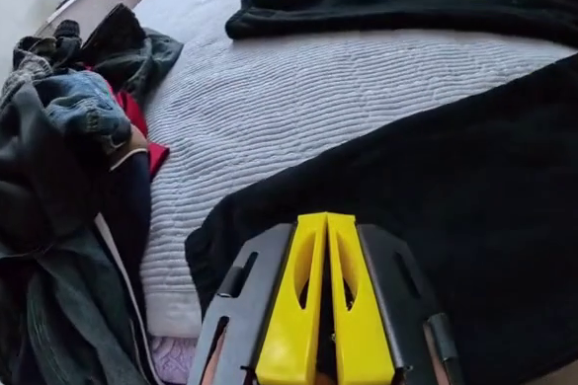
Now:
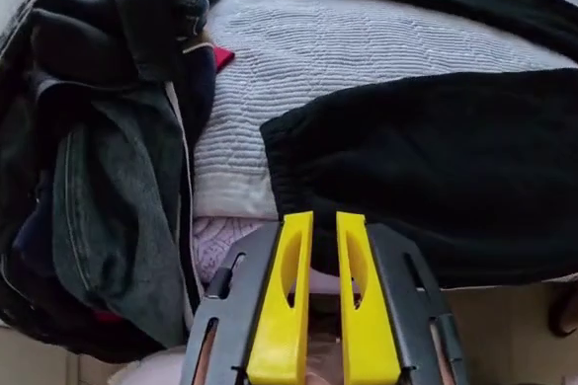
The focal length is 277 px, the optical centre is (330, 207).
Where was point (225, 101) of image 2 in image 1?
[160, 211]
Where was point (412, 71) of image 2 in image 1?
[344, 131]
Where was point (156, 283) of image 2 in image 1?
out of view
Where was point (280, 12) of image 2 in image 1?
[215, 81]
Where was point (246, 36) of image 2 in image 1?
[183, 120]
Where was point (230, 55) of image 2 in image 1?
[165, 152]
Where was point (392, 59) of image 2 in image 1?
[322, 119]
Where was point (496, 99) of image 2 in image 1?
[452, 144]
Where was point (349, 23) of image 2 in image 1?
[280, 79]
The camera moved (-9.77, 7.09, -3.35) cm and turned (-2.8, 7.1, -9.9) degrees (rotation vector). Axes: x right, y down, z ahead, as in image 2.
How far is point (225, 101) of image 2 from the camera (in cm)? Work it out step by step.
In image 1: (160, 211)
Lens distortion: too large to triangulate
Estimated depth ~ 27.1 cm
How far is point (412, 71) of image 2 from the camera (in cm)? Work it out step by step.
In image 1: (344, 131)
Lens distortion: too large to triangulate
Estimated depth ~ 28.7 cm
